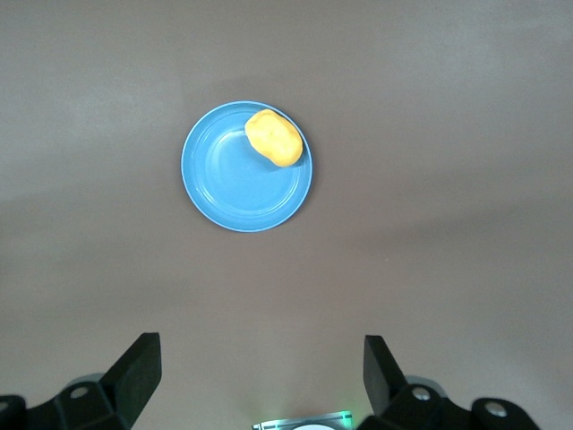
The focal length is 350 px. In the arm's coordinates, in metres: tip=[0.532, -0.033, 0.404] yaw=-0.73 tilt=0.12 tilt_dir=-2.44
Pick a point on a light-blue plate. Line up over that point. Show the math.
Light-blue plate: pixel (235, 185)
Spot straight below the gripper: (283, 196)
Offset right in the image ≈ -0.076 m
Offset up in the image ≈ 0.017 m
Image right, in the arm's axes = (cos(yaw), sin(yaw)) = (cos(-0.73), sin(-0.73)) = (0.745, -0.667)
Image up, in the arm's axes = (-sin(yaw), cos(yaw)) = (0.667, 0.745)
Move = offset right * image right + offset up * image up = -0.076 * (0.745, -0.667) + 0.017 * (0.667, 0.745) = (-0.045, 0.063) m
New position = tip + move = (0.532, -0.033) + (-0.045, 0.063) = (0.487, 0.030) m
Length of the move = sqrt((-0.045)^2 + 0.063^2) = 0.077 m
Lined up before the move (within 0.02 m)? 0.077 >= 0.02, so no
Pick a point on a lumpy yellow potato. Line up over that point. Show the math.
Lumpy yellow potato: pixel (271, 133)
Spot straight below the gripper: (283, 196)
Offset right in the image ≈ -0.013 m
Offset up in the image ≈ 0.097 m
Image right, in the arm's axes = (cos(yaw), sin(yaw)) = (cos(-0.73), sin(-0.73)) = (0.745, -0.667)
Image up, in the arm's axes = (-sin(yaw), cos(yaw)) = (0.667, 0.745)
Move = offset right * image right + offset up * image up = -0.013 * (0.745, -0.667) + 0.097 * (0.667, 0.745) = (0.055, 0.081) m
New position = tip + move = (0.532, -0.033) + (0.055, 0.081) = (0.587, 0.048) m
Length of the move = sqrt(0.055^2 + 0.081^2) = 0.098 m
Lined up before the move (within 0.02 m)? 0.098 >= 0.02, so no
